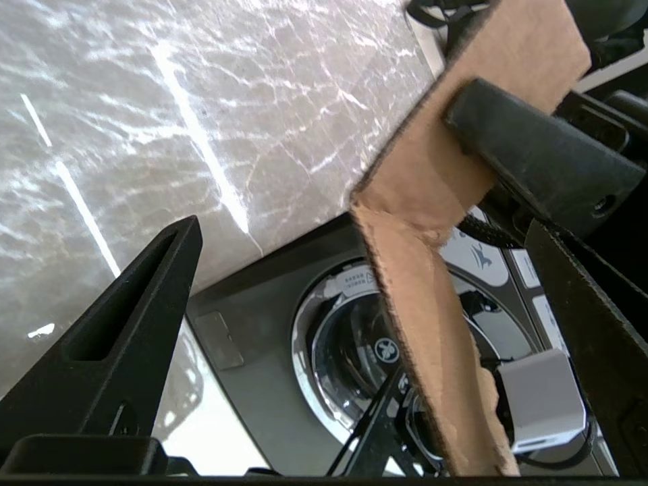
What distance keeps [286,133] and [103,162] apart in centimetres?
17.6

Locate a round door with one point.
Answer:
(335, 337)

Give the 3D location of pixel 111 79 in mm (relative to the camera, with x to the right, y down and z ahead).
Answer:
(-123, -94, 255)

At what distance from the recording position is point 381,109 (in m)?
0.570

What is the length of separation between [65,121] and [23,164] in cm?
3.6

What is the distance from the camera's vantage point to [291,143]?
37.7 cm

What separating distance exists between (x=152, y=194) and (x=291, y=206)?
11.8 centimetres

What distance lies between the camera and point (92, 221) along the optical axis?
0.214 metres

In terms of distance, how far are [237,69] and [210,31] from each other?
0.114 ft

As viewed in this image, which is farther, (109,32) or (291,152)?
(291,152)

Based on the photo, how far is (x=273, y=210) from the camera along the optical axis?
32.4 cm

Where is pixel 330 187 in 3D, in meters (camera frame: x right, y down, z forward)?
(0.006, -0.050, 0.397)

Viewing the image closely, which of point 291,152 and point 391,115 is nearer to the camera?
point 291,152

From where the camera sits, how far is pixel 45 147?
210 millimetres

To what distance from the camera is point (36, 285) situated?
18.4 centimetres

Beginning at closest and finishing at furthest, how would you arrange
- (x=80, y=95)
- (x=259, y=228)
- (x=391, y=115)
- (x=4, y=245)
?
(x=4, y=245), (x=80, y=95), (x=259, y=228), (x=391, y=115)

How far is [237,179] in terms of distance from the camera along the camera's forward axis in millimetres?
306

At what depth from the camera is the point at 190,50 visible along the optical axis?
32.0 centimetres
